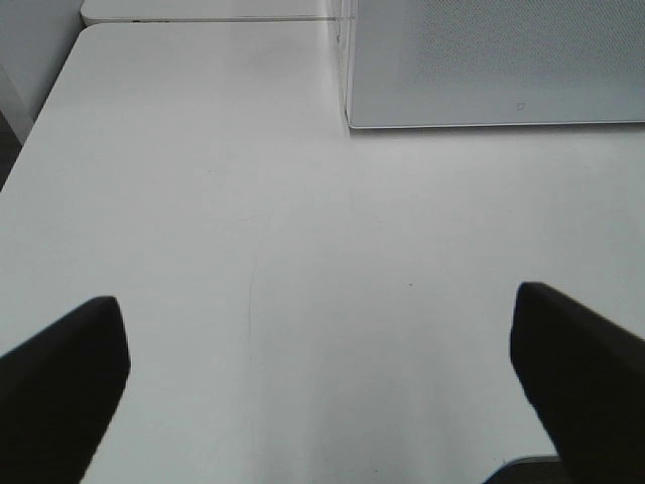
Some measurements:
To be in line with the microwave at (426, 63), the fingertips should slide 10.5 cm right.
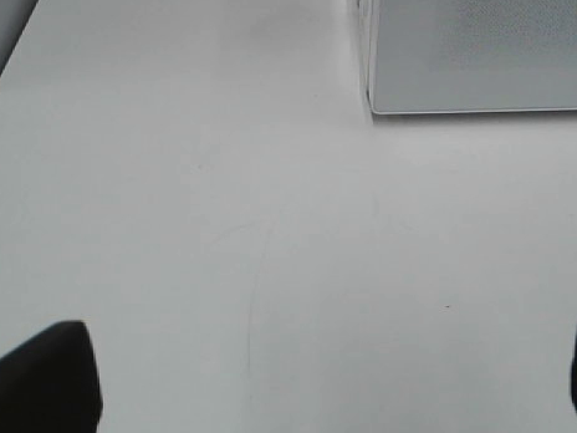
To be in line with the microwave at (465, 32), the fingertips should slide 10.4 cm right.
